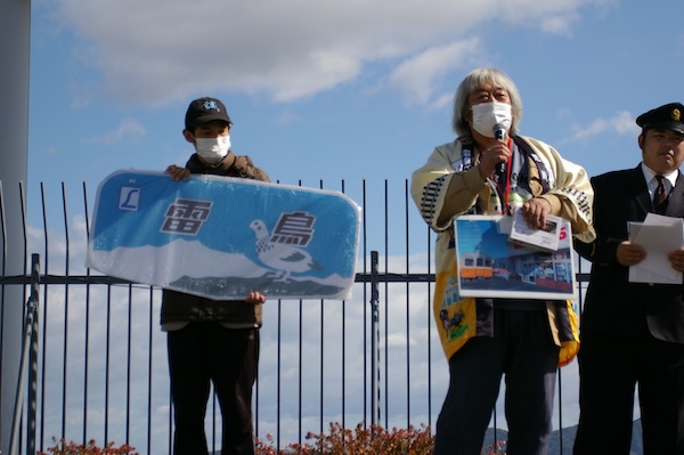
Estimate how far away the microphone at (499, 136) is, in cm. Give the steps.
Edges: (498, 123), (501, 174)
True size across the view ~ 17.7 cm
Size in pixels = sqrt((501 - 498)**2 + (174 - 123)**2) = 51 px
Focal length ~ 1780 px
Depth = focal length * true size / size in pixels = 1780 * 17.7 / 51 = 617.8 cm
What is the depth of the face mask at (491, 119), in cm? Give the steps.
Edges: (472, 121), (511, 121)
True size across the view ~ 14.0 cm
Size in pixels = 511 - 472 = 39 px
Depth = focal length * true size / size in pixels = 1780 * 14.0 / 39 = 639.0 cm
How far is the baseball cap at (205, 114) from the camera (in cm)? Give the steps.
Edges: (184, 128), (231, 120)
True size across the view ~ 17.3 cm
Size in pixels = sqrt((231 - 184)**2 + (128 - 120)**2) = 48 px
Depth = focal length * true size / size in pixels = 1780 * 17.3 / 48 = 641.5 cm
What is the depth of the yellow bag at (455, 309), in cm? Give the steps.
Edges: (455, 259), (447, 360)
True size across the view ~ 35.5 cm
Size in pixels = sqrt((455 - 447)**2 + (360 - 259)**2) = 101 px
Depth = focal length * true size / size in pixels = 1780 * 35.5 / 101 = 625.6 cm
